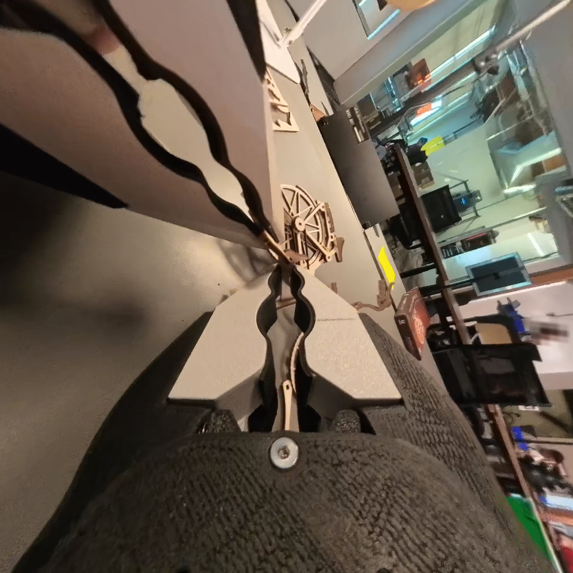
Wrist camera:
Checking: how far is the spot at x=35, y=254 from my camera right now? It's roughly 90 millimeters from the lens.
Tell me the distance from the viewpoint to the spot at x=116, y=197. 75 millimeters, roughly.
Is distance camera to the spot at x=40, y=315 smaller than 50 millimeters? No
